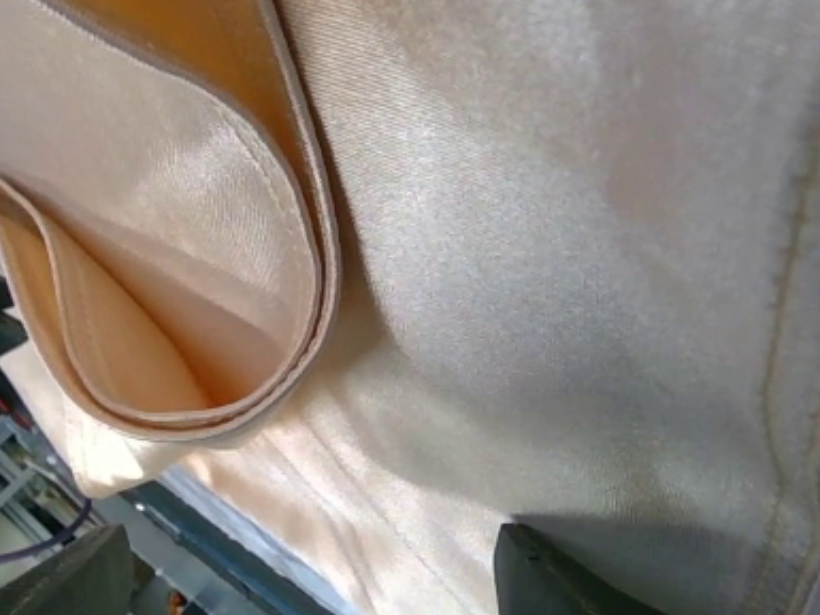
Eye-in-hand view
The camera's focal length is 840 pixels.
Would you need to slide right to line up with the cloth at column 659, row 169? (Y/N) Y.
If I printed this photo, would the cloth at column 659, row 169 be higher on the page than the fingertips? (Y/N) Y.
